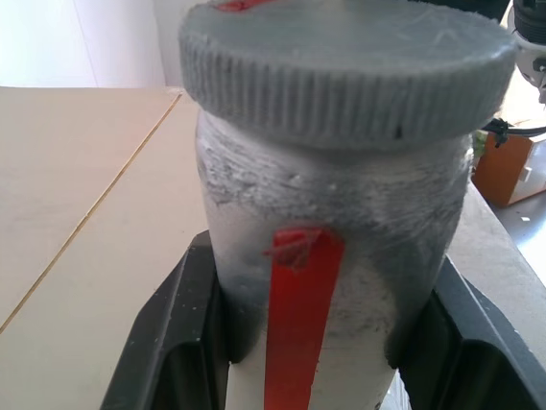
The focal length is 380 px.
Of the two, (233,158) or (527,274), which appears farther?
(527,274)

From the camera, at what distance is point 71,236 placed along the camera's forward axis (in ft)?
1.096

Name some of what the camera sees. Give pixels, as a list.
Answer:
- jar [332, 270]

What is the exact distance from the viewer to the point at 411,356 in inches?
2.89

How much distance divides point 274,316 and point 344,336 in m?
0.013

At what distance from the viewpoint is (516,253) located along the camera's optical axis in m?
0.312

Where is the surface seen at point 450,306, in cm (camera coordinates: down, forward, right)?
(1.7, 6.4, 3.0)

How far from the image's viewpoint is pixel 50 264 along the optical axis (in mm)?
305

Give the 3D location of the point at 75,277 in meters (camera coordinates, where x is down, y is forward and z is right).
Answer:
(0.056, 0.292, -0.155)

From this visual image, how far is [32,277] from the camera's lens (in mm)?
291

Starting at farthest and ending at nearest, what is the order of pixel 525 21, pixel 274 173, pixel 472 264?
pixel 472 264, pixel 525 21, pixel 274 173

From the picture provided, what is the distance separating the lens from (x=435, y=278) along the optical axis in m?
0.065

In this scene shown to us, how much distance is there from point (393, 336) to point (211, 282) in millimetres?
34

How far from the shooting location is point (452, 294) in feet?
0.219

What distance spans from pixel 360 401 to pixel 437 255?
3.8 centimetres

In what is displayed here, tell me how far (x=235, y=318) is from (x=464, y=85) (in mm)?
52

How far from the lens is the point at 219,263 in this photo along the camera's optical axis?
66 millimetres

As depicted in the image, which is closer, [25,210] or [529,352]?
[529,352]
